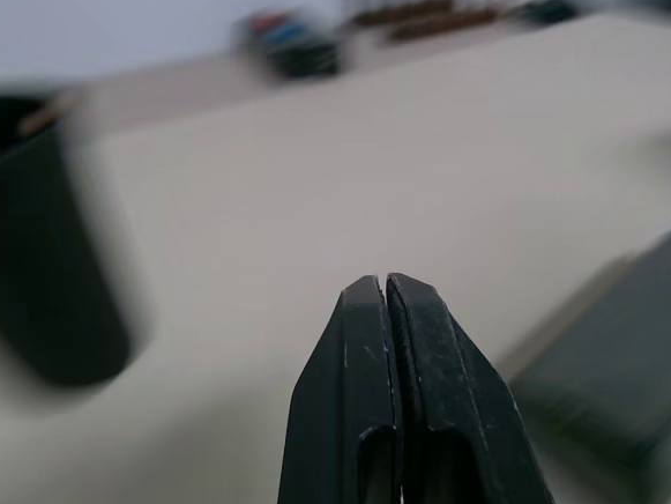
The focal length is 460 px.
Could you check which is nearer to the camera, point 520,428 or point 53,156?
Answer:
point 520,428
Which one's further back, point 415,340 or point 544,427?
Answer:
point 544,427
Given 0.1m, is point 129,345 nearer the camera than that? Yes or no?
Answer:
no
